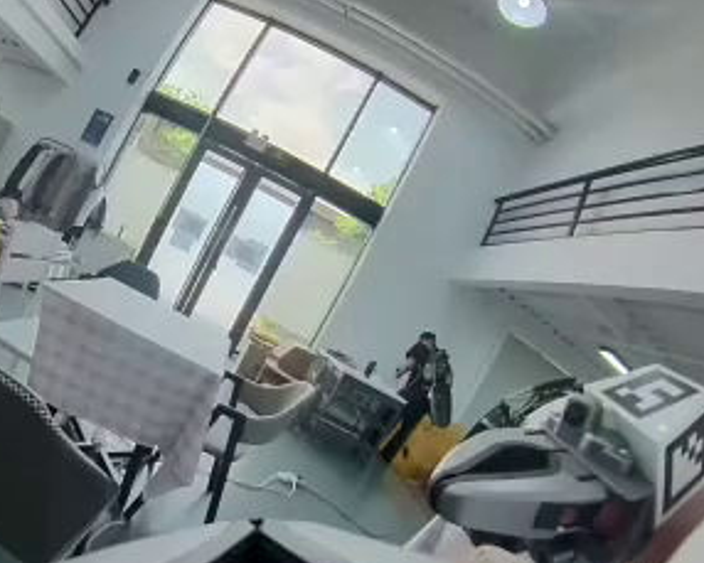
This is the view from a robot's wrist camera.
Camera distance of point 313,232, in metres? 4.84 metres.
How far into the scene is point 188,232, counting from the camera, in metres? 4.46 metres.
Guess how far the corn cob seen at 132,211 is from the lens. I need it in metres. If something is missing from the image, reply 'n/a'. n/a
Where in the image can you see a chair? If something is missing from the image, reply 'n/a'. 1,441
